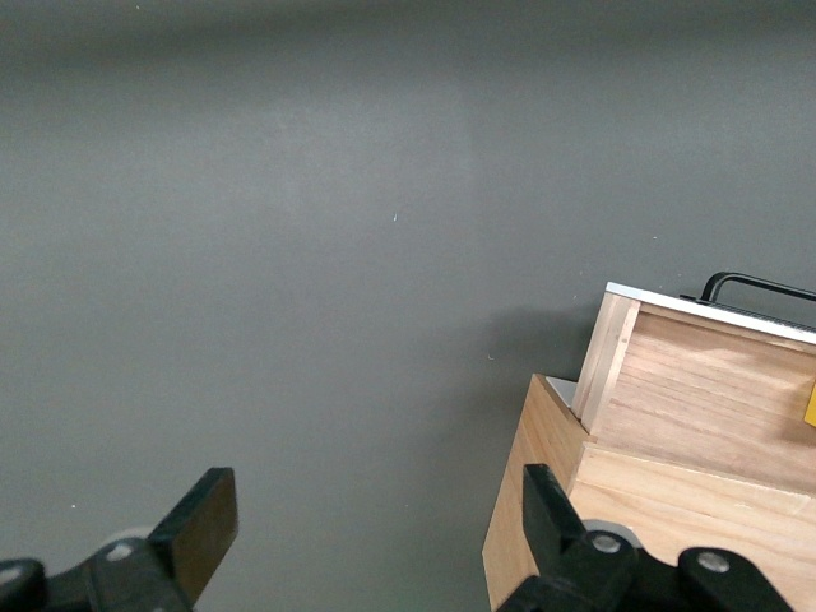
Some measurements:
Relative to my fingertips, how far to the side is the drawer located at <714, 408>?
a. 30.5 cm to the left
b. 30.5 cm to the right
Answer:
b.
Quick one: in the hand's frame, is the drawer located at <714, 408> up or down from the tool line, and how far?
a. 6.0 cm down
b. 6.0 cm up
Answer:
a.
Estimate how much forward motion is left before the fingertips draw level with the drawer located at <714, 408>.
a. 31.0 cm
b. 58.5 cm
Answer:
a.
